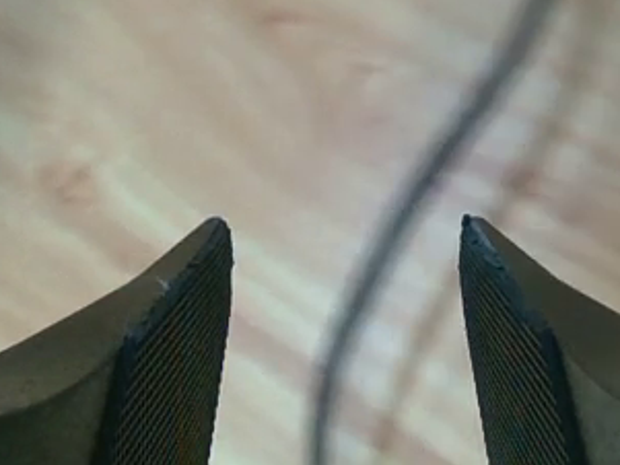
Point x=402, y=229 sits 27cm from the camera.
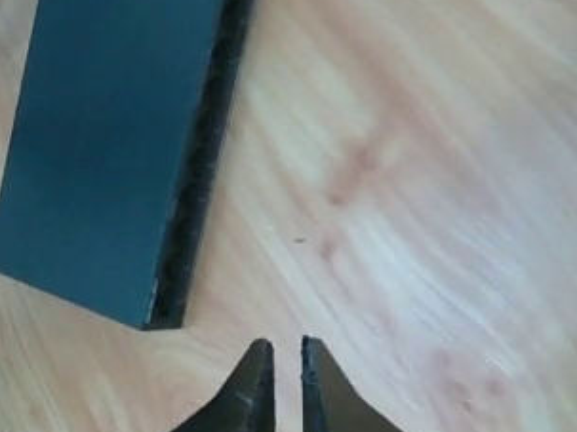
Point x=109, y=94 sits 31cm from the camera.
